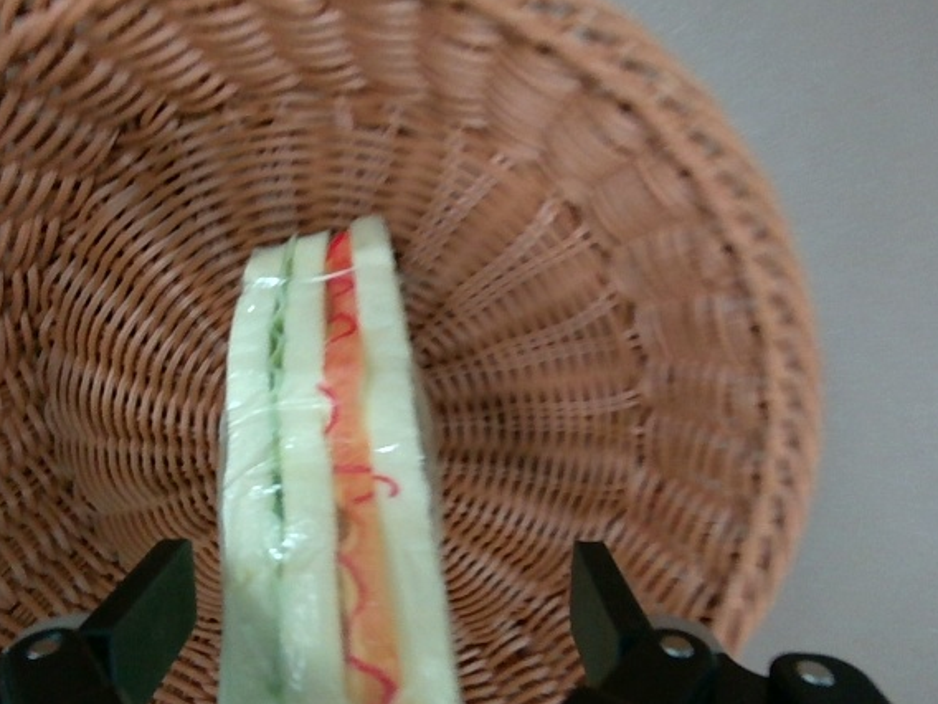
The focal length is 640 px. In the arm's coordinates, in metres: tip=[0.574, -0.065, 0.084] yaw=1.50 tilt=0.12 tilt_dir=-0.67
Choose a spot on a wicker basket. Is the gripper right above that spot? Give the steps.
Wicker basket: pixel (142, 113)
Where the gripper would land: (388, 551)
Error right in the image: about -0.079 m
Error up in the image: about 0.112 m
Image right, in the arm's axes = (cos(yaw), sin(yaw)) = (cos(1.50), sin(1.50)) = (0.071, 0.997)
Image up, in the arm's axes = (-sin(yaw), cos(yaw)) = (-0.997, 0.071)
Move = error right * image right + error up * image up = -0.079 * (0.071, 0.997) + 0.112 * (-0.997, 0.071) = (-0.117, -0.071) m
Goal = tip + move = (0.574, -0.065) + (-0.117, -0.071) = (0.457, -0.136) m
Length of the move = sqrt((-0.117)^2 + (-0.071)^2) = 0.137 m
Lined up (within 0.02 m)? 0.137 >= 0.02, so no
